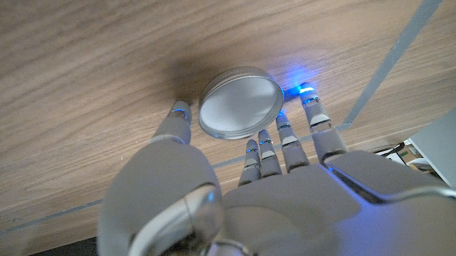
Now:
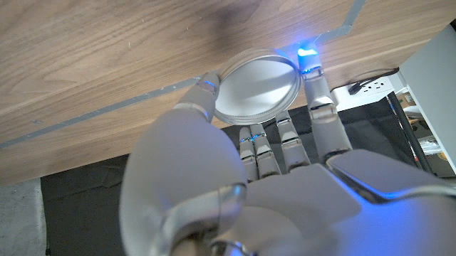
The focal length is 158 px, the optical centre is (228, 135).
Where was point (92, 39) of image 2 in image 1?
[82, 159]
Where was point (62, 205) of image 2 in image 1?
out of view
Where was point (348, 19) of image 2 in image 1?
[348, 119]
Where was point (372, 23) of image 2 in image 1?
[372, 119]
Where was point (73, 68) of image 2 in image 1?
[60, 180]
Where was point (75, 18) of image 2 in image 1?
[65, 148]
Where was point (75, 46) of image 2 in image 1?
[64, 165]
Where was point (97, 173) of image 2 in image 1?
[81, 253]
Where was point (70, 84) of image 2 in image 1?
[55, 190]
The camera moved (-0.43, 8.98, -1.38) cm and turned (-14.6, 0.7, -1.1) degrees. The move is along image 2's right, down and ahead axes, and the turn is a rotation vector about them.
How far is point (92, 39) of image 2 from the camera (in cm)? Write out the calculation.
Same point in image 1: (82, 159)
Lens distortion: small, but non-square pixels can throw off triangulation
Estimated depth ≈ 20.6 cm
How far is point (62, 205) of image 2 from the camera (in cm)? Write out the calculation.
Same point in image 1: out of view, so can't triangulate
Estimated depth ≈ 72.3 cm
